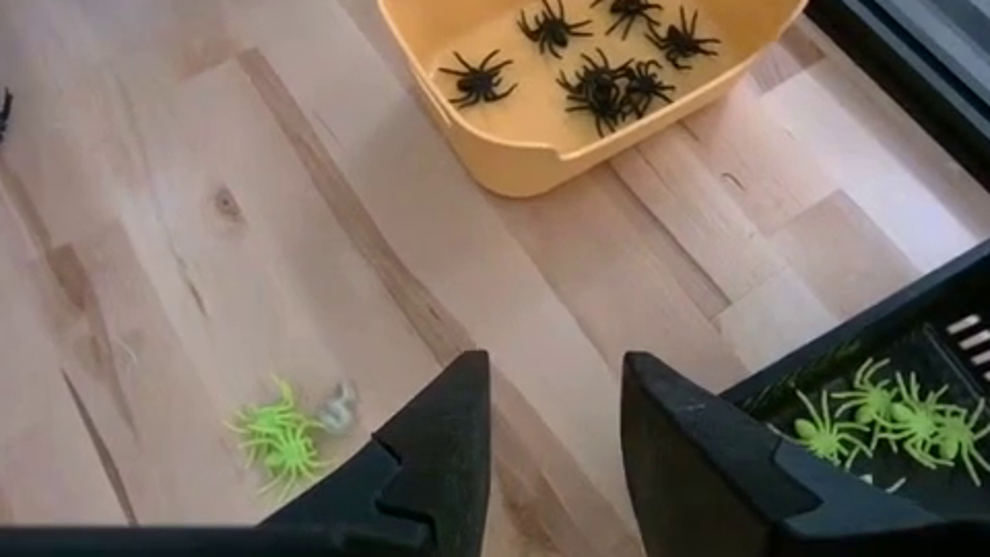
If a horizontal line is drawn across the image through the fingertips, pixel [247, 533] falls below it.
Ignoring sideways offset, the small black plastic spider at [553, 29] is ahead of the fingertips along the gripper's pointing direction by 23.1 centimetres.
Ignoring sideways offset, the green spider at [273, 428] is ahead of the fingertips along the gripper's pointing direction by 11.3 centimetres.
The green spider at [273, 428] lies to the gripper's left.
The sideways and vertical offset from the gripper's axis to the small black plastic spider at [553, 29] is 1.1 centimetres to the right and 5.3 centimetres up.
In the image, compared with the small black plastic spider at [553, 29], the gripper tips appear lower.
